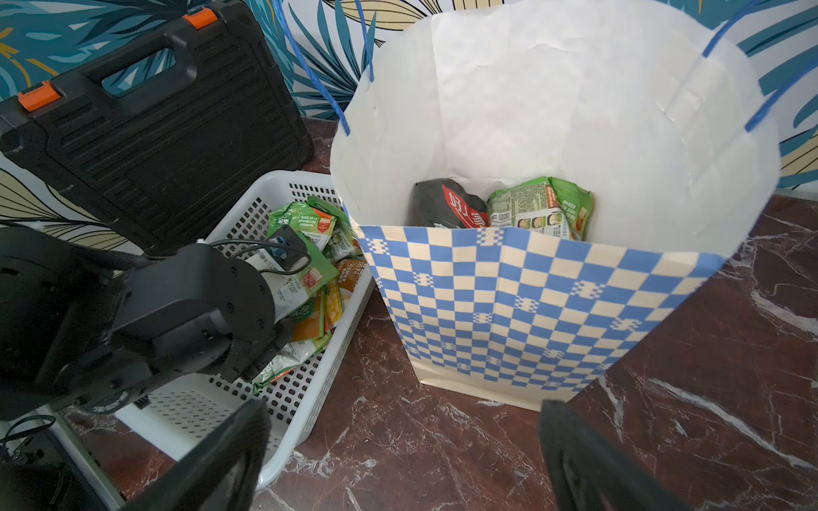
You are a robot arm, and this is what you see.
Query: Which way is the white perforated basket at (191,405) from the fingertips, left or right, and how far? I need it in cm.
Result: Left by 26.2 cm.
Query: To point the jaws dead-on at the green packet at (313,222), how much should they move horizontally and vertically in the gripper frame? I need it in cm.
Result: Left by 14.5 cm and down by 7.9 cm.
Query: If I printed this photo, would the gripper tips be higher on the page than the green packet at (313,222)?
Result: No.
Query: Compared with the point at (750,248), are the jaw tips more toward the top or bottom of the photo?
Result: Bottom.
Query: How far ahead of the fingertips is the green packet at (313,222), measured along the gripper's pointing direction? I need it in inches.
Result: 14.5 in.
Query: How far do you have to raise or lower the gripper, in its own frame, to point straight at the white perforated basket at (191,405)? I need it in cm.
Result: Down by 23.0 cm.
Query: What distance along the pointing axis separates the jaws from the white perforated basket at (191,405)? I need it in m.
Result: 0.174 m.
